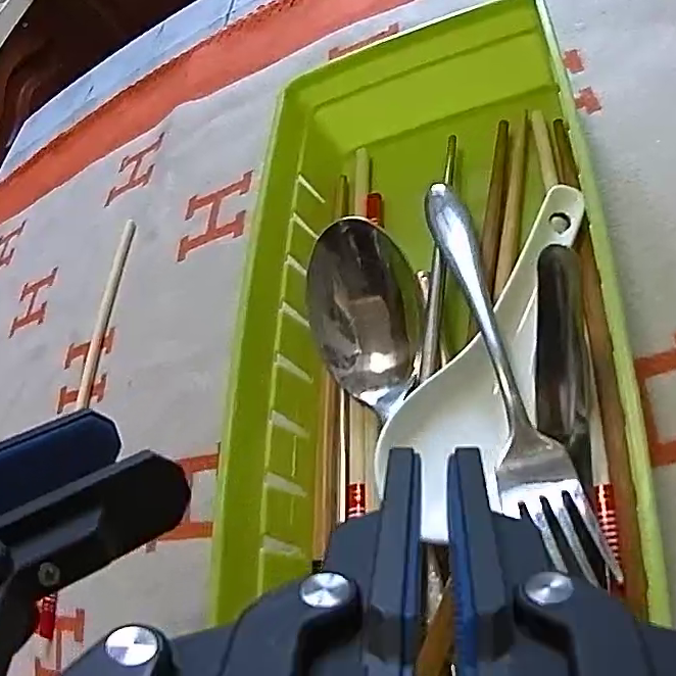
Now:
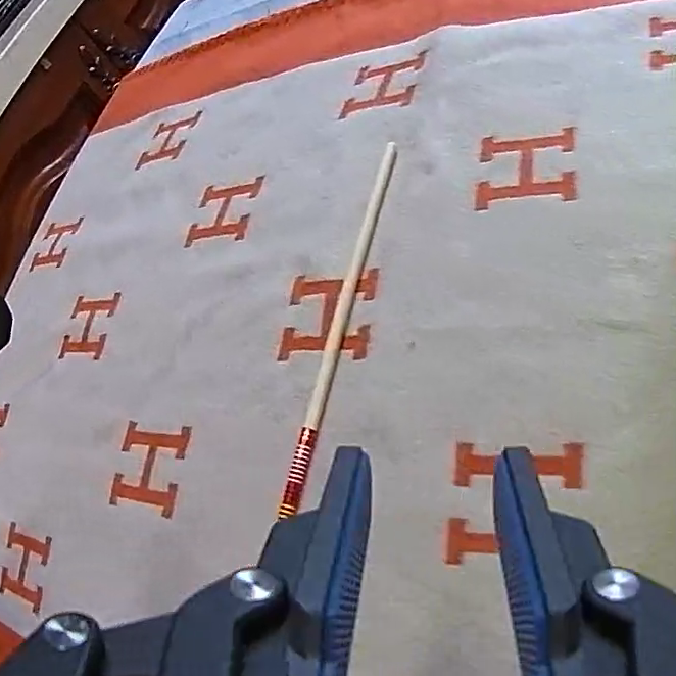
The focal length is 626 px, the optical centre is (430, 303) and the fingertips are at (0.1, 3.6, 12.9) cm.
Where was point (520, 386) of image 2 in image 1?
[194, 401]
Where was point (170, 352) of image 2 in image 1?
out of view
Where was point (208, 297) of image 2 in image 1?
[21, 375]
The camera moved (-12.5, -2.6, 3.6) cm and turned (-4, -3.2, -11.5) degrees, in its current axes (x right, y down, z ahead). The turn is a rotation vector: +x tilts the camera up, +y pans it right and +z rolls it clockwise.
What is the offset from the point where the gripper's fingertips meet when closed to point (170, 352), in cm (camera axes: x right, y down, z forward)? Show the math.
In image 1: out of view, so can't triangulate
Depth by eye ≈ 30.0 cm
Right of the camera ≈ -13.3 cm
Down from the camera ≈ 2.5 cm
From the fingertips = (right, down, depth) - fingertips = (-13.3, 2.5, 30.0) - (0.1, 3.6, 12.9) = (-13.4, -1.1, 17.1) cm
Would the fingertips close on that exact spot? no
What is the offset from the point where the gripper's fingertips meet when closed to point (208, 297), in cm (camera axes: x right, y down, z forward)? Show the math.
In image 1: (21, 375)
Lens distortion: too large to triangulate
Depth by eye ≈ 30.8 cm
Right of the camera ≈ -11.4 cm
Down from the camera ≈ -0.3 cm
From the fingertips = (right, down, depth) - fingertips = (-11.4, -0.3, 30.8) - (0.1, 3.6, 12.9) = (-11.5, -3.9, 17.9) cm
Would the fingertips close on that exact spot? no
